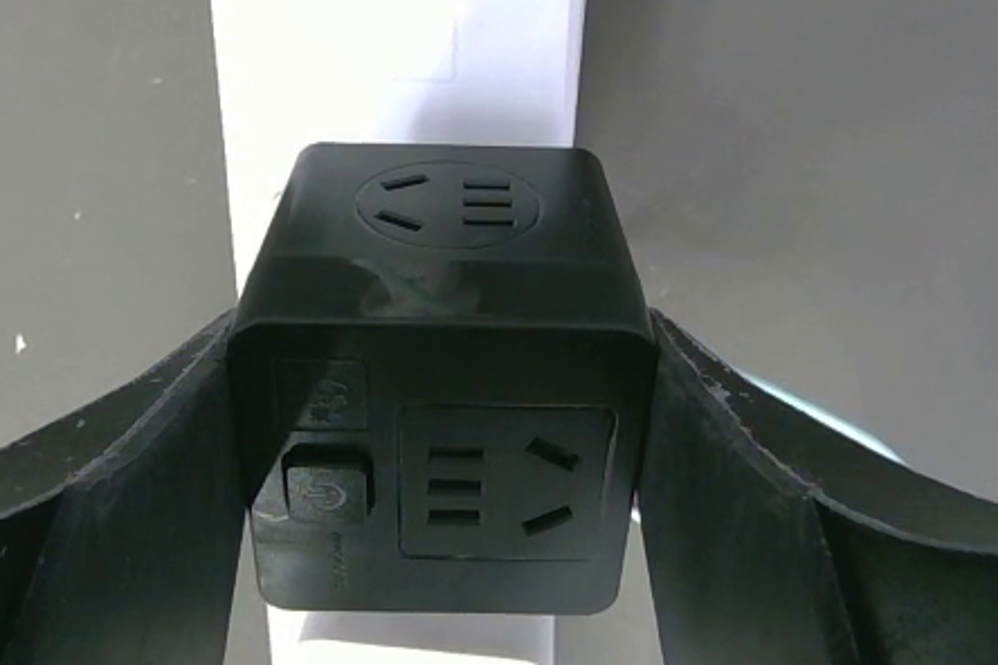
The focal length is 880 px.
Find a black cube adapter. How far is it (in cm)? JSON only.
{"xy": [441, 344], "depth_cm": 11.7}
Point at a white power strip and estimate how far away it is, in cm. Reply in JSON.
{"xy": [437, 41], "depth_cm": 18.4}
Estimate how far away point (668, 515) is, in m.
0.117
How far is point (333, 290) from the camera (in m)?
0.122
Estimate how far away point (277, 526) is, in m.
0.130
